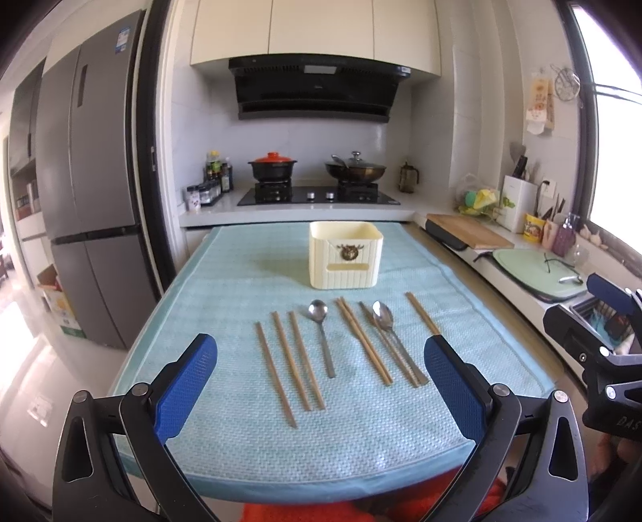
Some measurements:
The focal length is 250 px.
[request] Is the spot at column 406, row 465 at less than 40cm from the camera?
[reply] Yes
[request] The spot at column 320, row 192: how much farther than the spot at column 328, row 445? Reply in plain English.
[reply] The spot at column 320, row 192 sits deeper in the scene than the spot at column 328, row 445, by 100.1cm.
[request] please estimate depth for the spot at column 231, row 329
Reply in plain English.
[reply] The spot at column 231, row 329 lies at roughly 44.5cm from the camera.
